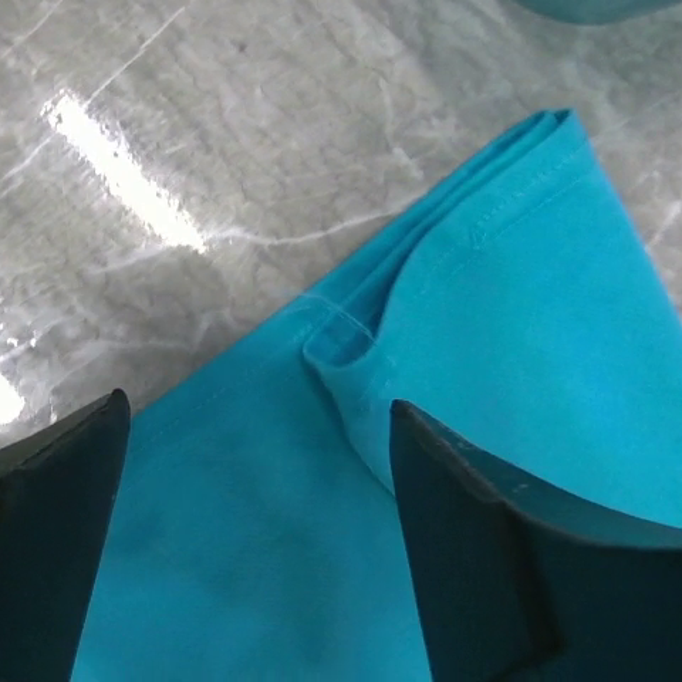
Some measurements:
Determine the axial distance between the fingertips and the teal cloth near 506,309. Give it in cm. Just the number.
4
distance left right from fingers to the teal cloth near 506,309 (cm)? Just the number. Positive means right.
8
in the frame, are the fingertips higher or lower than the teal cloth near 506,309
lower
